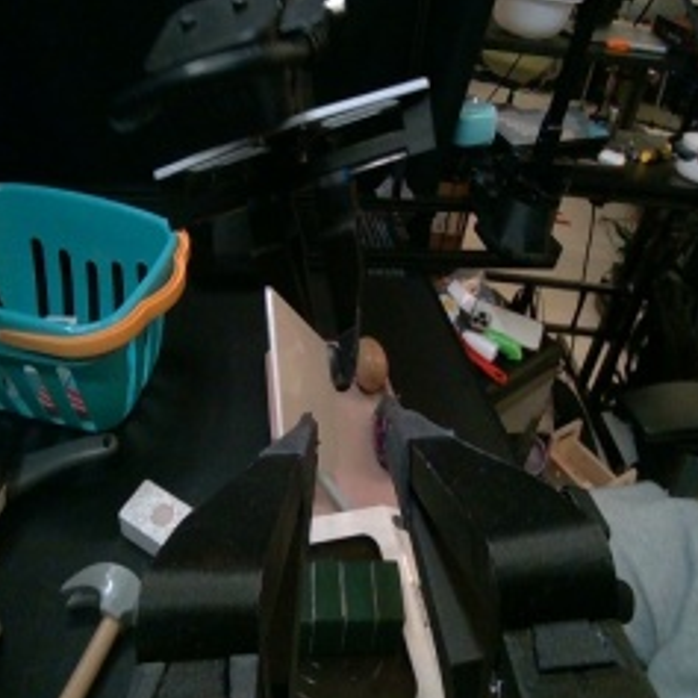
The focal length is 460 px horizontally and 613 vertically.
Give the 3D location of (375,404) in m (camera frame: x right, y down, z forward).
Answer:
(0.032, 0.052, 0.566)

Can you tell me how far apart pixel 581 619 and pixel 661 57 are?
5.137 ft

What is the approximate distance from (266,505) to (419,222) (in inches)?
35.68

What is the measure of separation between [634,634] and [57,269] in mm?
784

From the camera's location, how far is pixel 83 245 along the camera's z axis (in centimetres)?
53.0

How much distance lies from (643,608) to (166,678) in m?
0.681

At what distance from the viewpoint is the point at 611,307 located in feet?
5.188

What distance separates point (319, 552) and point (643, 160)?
1137mm

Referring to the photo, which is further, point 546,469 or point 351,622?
point 546,469

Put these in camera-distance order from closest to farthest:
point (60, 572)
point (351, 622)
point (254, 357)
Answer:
point (351, 622)
point (60, 572)
point (254, 357)

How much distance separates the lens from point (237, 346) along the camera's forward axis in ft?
1.950

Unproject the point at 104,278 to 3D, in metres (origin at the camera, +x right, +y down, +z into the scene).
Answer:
(-0.294, -0.064, 0.538)

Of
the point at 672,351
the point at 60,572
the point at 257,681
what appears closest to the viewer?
the point at 257,681

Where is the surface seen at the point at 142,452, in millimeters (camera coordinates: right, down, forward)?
(-213, 80, 463)

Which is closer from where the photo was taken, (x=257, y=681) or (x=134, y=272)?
(x=257, y=681)

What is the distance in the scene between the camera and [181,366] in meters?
0.551

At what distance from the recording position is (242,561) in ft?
0.246

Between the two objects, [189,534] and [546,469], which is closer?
[189,534]

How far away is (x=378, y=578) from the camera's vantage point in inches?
13.10

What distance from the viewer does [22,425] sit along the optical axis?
45.5cm

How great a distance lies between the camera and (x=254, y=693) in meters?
0.067

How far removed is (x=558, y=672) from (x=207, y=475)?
1.416 feet

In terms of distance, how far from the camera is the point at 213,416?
0.509m
